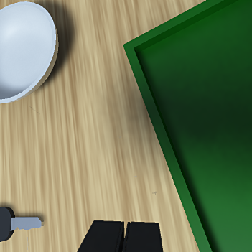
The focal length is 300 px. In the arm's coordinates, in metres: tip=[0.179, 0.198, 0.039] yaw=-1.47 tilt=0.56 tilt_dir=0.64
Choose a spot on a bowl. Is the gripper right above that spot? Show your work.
Bowl: pixel (13, 53)
Where the gripper would land: (178, 225)
Offset right in the image ≈ -0.135 m
Offset up in the image ≈ 0.119 m
Image right, in the arm's axes = (cos(yaw), sin(yaw)) = (cos(-1.47), sin(-1.47)) = (0.101, -0.995)
Image up, in the arm's axes = (-sin(yaw), cos(yaw)) = (0.995, 0.101)
Move = offset right * image right + offset up * image up = -0.135 * (0.101, -0.995) + 0.119 * (0.995, 0.101) = (0.105, 0.146) m
Target = tip + move = (0.179, 0.198) + (0.105, 0.146) = (0.284, 0.344) m
Distance to move = sqrt(0.105^2 + 0.146^2) = 0.180 m
Lined up (within 0.02 m)? 0.180 >= 0.02, so no
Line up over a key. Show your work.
Key: pixel (7, 223)
Where the gripper would land: (178, 225)
Offset right in the image ≈ -0.117 m
Offset up in the image ≈ -0.007 m
Image right, in the arm's axes = (cos(yaw), sin(yaw)) = (cos(-1.47), sin(-1.47)) = (0.101, -0.995)
Image up, in the arm's axes = (-sin(yaw), cos(yaw)) = (0.995, 0.101)
Move = offset right * image right + offset up * image up = -0.117 * (0.101, -0.995) + (-0.007) * (0.995, 0.101) = (-0.019, 0.116) m
Target = tip + move = (0.179, 0.198) + (-0.019, 0.116) = (0.160, 0.314) m
Distance to move = sqrt((-0.019)^2 + 0.116^2) = 0.118 m
Lined up to begin with (within 0.02 m)? 0.118 >= 0.02, so no
